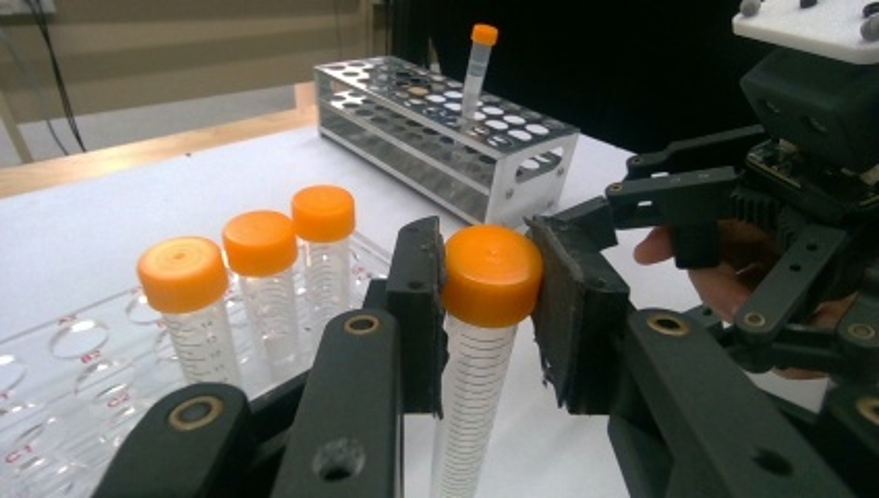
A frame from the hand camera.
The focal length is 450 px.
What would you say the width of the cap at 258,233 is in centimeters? 2.0 centimetres
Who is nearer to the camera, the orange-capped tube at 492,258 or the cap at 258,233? The orange-capped tube
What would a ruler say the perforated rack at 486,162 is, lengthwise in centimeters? 25.5 centimetres
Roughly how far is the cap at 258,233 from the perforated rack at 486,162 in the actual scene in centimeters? 22.9 centimetres
